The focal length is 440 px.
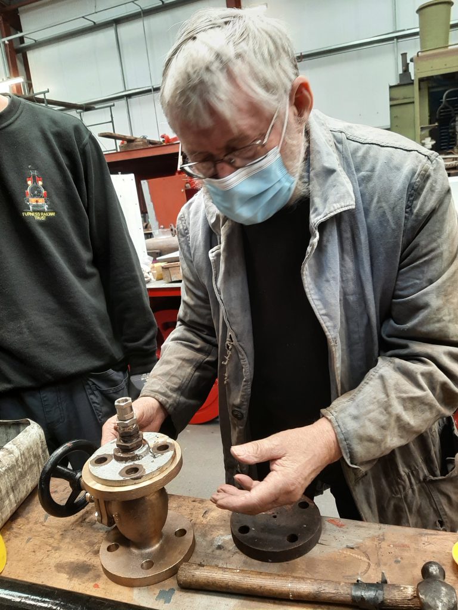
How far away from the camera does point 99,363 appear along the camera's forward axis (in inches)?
55.2

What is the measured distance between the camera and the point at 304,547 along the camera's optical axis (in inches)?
30.2

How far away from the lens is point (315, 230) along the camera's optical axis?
87 cm

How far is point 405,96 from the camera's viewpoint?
4.40 meters

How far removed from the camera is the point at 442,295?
0.81 meters

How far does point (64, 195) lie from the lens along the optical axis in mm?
1374

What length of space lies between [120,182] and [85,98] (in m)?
5.96

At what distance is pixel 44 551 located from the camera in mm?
840

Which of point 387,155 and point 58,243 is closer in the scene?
point 387,155

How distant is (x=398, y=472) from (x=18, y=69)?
9.71 meters

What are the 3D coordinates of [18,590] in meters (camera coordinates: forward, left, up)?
(0.67, 0.32, -0.43)

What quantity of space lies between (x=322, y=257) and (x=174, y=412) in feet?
1.67

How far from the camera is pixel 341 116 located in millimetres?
6398

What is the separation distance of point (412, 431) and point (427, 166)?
1.64 feet

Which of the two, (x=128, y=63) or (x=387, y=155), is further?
(x=128, y=63)

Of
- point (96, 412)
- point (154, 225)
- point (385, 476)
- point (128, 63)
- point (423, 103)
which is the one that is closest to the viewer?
point (385, 476)

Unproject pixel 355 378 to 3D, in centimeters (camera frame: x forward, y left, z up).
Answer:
(97, -28, -16)

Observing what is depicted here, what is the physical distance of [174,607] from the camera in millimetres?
695

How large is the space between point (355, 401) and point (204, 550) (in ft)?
1.26

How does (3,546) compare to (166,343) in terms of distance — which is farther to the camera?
(166,343)

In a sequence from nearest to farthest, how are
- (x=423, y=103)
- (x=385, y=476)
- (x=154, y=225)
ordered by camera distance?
(x=385, y=476)
(x=423, y=103)
(x=154, y=225)

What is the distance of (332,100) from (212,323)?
6.21m

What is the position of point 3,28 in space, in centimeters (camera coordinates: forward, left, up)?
(801, 405, 499)
